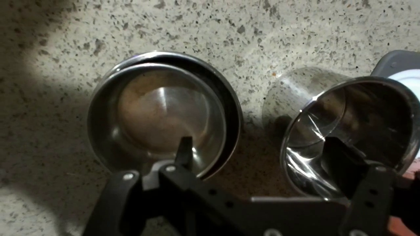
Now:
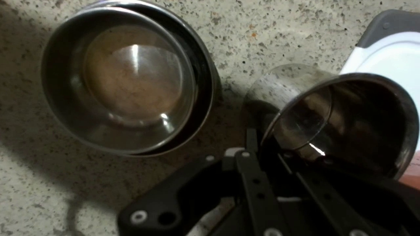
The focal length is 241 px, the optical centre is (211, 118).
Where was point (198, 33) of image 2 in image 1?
[223, 74]
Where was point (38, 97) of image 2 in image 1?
[73, 135]
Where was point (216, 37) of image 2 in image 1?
[240, 77]
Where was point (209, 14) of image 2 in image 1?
[234, 57]
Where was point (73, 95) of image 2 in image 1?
[109, 134]
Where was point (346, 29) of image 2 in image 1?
[357, 67]
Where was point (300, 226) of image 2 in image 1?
on the gripper
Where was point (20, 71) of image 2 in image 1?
[58, 112]
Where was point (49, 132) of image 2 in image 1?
[81, 166]
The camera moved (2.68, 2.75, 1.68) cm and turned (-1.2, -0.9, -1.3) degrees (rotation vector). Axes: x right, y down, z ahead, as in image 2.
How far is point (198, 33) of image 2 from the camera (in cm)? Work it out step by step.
Match in image 1: (223, 74)
Lens distortion: small
Without the rotation = (223, 74) rotated by (1.2, 0.9, 1.3) degrees = (228, 69)
Parallax in y = 69 - 33 = 36 px
Pixels from centre = 69 - 118 = -49 px
Depth = (focal length * move down - pixels from centre * move ahead) / parallax = (241 * 2.75 - (-49) * 1.68) / 36 = (662.75 - (-82.32)) / 36 = 745.07 / 36 = 20.7 cm
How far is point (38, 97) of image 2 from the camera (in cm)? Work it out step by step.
Match in image 1: (73, 135)
Lens distortion: small
Without the rotation = (73, 135) rotated by (1.2, 0.9, 1.3) degrees = (78, 127)
Parallax in x = 78 - 38 = 40 px
Pixels from centre = 78 - 211 = -133 px
Depth = (focal length * move right - pixels from centre * move ahead) / parallax = (241 * 2.68 - (-133) * 1.68) / 40 = (645.88 - (-223.44)) / 40 = 869.32 / 40 = 21.7 cm
